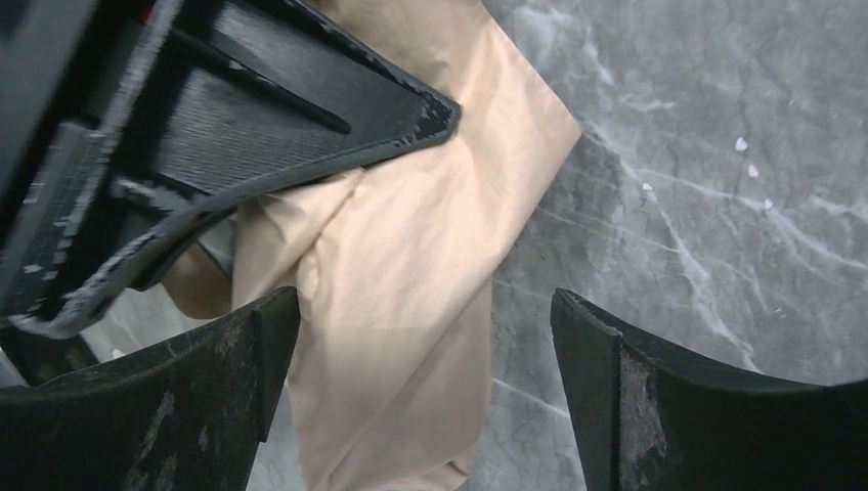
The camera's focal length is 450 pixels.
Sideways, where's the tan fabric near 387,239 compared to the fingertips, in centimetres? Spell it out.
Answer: one centimetre left
